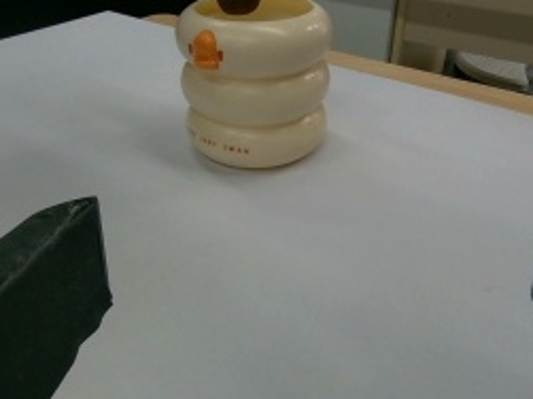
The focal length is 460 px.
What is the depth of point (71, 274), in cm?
7.8
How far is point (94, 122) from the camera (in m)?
0.380
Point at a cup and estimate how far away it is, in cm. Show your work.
Pixel: (253, 90)
Opposite edges: (181, 79), (328, 79)
Span in the image = 328 - 181 = 147 px
Physical span ≈ 9.7 cm
Depth = focal length · physical span / span in the image = 460 · 9.7 / 147 = 30.4 cm
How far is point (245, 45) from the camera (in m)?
0.265
